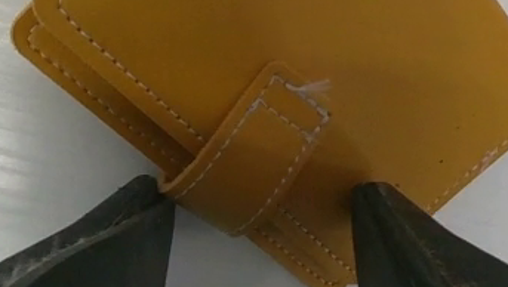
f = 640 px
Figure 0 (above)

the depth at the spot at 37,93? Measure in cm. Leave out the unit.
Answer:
14.0
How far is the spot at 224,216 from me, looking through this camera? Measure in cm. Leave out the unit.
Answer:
13.4
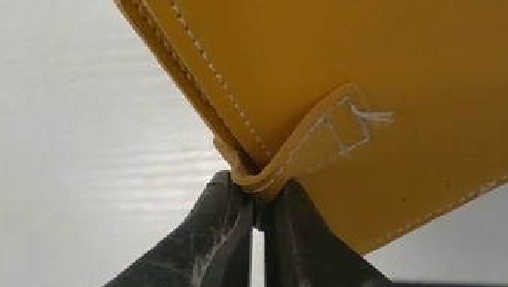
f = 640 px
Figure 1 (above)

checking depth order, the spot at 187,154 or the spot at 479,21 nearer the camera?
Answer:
spot at 479,21
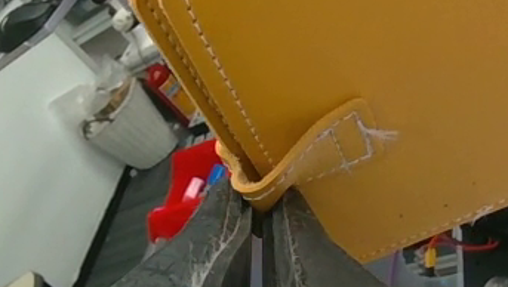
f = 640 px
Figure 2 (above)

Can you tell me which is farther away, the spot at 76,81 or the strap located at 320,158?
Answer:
spot at 76,81
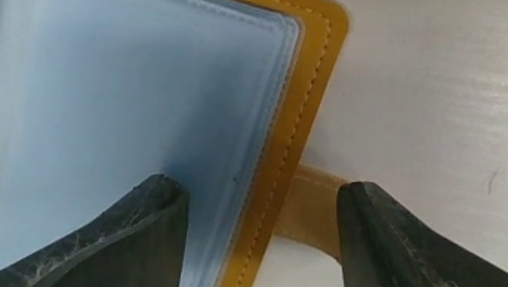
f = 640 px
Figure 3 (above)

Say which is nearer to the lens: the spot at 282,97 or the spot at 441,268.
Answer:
spot at 441,268
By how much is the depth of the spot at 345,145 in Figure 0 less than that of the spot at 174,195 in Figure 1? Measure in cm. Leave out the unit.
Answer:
9.8
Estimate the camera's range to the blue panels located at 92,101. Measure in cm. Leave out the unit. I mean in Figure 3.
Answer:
14.5
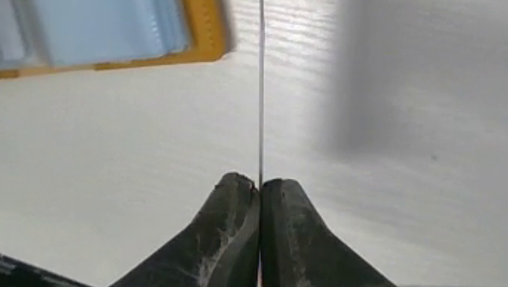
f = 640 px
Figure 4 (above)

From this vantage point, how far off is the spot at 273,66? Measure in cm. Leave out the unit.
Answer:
22.4
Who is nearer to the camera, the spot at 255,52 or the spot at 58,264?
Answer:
spot at 255,52
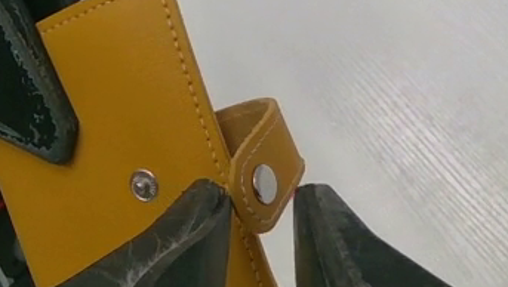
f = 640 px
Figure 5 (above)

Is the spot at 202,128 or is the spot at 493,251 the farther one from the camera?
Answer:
spot at 493,251
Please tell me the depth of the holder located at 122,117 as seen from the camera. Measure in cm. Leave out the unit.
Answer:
16.9
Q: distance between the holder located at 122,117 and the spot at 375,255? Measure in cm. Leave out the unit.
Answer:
9.4
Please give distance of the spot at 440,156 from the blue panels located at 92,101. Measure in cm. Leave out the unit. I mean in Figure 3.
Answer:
8.7
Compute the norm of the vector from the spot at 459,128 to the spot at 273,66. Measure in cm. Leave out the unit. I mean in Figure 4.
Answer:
6.6
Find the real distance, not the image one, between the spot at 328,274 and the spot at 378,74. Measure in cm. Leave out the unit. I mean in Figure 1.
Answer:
5.1
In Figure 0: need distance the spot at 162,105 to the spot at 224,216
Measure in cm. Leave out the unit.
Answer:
2.7
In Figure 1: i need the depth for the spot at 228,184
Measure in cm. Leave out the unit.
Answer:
13.3
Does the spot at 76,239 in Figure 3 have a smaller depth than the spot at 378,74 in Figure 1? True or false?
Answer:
true
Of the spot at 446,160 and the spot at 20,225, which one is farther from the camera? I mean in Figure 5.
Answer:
spot at 446,160
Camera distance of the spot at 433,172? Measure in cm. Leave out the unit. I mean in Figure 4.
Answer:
21.6
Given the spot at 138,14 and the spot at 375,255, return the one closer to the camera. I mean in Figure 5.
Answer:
spot at 375,255
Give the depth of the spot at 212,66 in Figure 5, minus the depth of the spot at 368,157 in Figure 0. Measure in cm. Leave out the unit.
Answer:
41.1
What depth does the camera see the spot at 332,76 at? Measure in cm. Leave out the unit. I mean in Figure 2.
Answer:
12.3
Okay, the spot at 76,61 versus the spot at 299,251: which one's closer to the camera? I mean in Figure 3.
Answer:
spot at 76,61
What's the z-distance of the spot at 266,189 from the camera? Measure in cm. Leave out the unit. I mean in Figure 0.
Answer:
13.3
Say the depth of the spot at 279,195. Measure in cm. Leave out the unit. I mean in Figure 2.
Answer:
13.1
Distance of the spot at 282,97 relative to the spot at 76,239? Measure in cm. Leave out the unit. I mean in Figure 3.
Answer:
6.4
